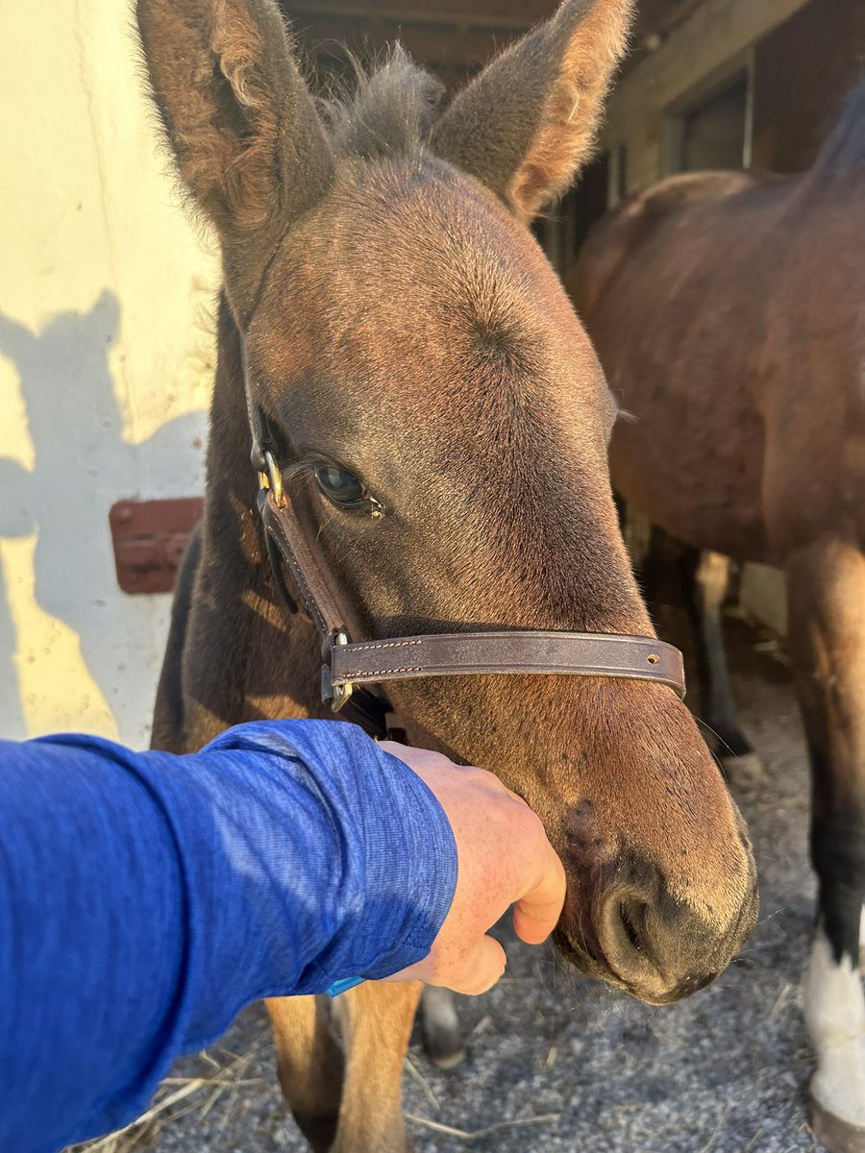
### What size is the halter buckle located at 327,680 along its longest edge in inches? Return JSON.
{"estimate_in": 1.7}

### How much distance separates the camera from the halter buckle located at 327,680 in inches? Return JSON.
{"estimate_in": 20.9}

